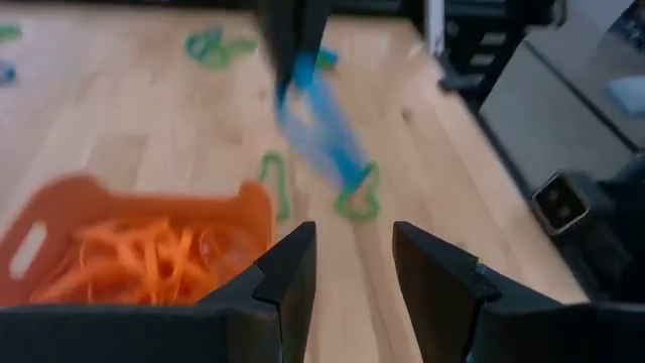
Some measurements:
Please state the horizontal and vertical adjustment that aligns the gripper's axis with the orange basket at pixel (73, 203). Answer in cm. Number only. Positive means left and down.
+18.6, +3.3
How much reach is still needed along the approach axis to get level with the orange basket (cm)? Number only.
10.9
